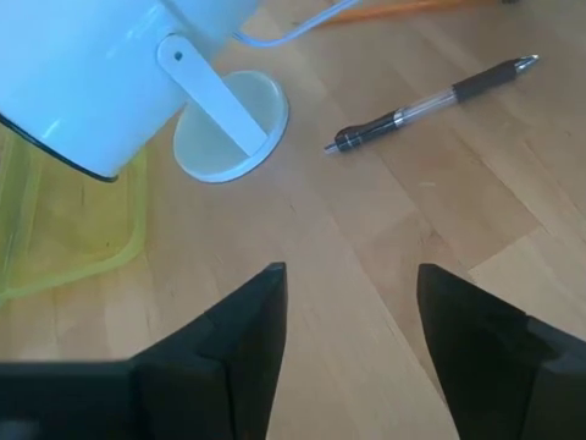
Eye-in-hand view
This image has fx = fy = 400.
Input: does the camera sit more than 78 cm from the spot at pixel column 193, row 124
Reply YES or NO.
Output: NO
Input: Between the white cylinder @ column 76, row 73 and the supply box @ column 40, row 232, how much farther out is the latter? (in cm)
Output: 18.5 cm
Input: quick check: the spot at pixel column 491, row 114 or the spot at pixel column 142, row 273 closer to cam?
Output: the spot at pixel column 491, row 114
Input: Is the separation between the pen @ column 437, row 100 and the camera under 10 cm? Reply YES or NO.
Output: NO
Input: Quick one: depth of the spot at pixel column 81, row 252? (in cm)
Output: 34.7 cm
